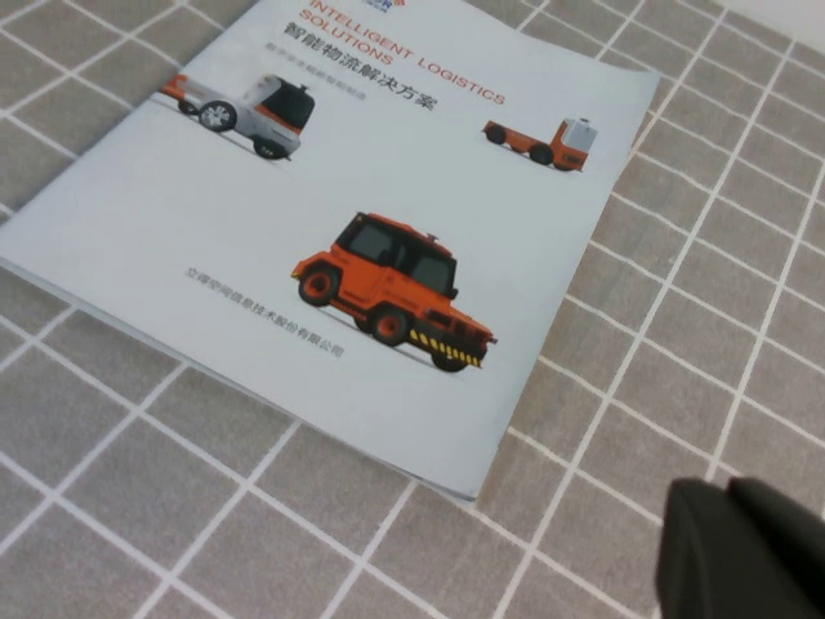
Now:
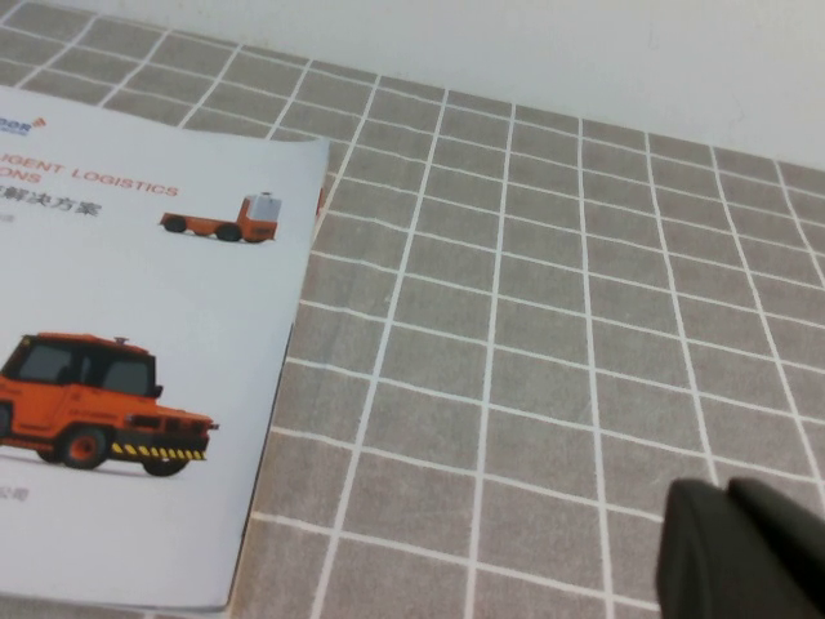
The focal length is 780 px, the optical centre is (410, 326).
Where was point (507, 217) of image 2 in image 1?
[817, 202]
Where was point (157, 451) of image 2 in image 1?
[444, 348]
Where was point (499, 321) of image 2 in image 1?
[777, 314]
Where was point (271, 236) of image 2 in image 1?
[579, 167]
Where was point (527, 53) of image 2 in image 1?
out of view
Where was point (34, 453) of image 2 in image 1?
[351, 319]
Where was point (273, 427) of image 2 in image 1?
[540, 356]
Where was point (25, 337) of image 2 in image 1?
[358, 213]
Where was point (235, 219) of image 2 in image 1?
[549, 141]
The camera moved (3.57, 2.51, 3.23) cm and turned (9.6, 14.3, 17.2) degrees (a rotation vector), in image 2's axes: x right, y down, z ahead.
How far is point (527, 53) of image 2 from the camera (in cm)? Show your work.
Match in image 1: out of view, so can't triangulate
Estimated depth ≈ 54.0 cm
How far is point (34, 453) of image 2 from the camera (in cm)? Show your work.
Match in image 1: (351, 319)
Lens distortion: small
Corrected for the turn = (351, 319) rotated by (-9.6, -14.3, -17.2) degrees = (168, 502)
Shift in x = 168 - 34 = 134 px
Pixels from centre = 168 - 410 = -242 px
Depth = (focal length · move right - pixels from centre · move ahead) / shift = (780 · 3.57 - (-242) · 3.23) / 134 = (2784.6 - (-781.66)) / 134 = 3566.26 / 134 = 26.6 cm
